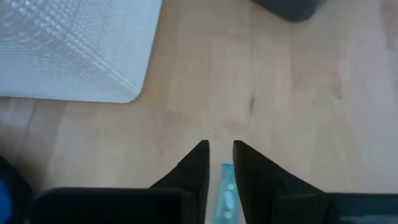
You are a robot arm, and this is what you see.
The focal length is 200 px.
on the wrist cam picture how far up or down is the pale teal packet at (226,190) from where the fingers aim
(Unit: inches) Answer: That's 3.3 inches down, gripper frame.
gap between jaw tips and the bin at (68,56) in inches? Answer: Around 5.1 inches, I'd say.
How far is the pale teal packet at (226,190) in front of your fingers, counting only the gripper's forward direction in inches? Answer: Something like 2.5 inches.
